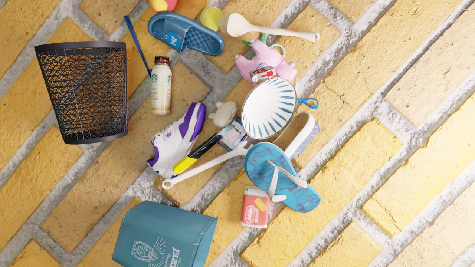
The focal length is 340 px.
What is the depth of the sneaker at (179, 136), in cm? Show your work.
Edge pixels: (201, 102), (159, 175)
Real size across the view ≈ 23.4 cm
Apparent size = √((201 − 159)² + (175 − 102)²) = 84 px
Depth = focal length × real size / apparent size = 340 × 23.4 / 84 = 94.7 cm
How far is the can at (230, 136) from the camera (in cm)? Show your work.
Edge pixels: (240, 119), (221, 146)
Real size across the view ≈ 9.4 cm
Apparent size = √((240 − 221)² + (146 − 119)²) = 33 px
Depth = focal length × real size / apparent size = 340 × 9.4 / 33 = 96.8 cm
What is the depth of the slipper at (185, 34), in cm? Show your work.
Edge pixels: (150, 18), (220, 53)
Real size across the view ≈ 21.0 cm
Apparent size = √((220 − 150)² + (53 − 18)²) = 78 px
Depth = focal length × real size / apparent size = 340 × 21.0 / 78 = 91.5 cm
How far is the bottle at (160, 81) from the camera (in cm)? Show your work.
Edge pixels: (161, 55), (161, 114)
Real size across the view ≈ 16.5 cm
Apparent size = 114 − 55 = 59 px
Depth = focal length × real size / apparent size = 340 × 16.5 / 59 = 95.1 cm
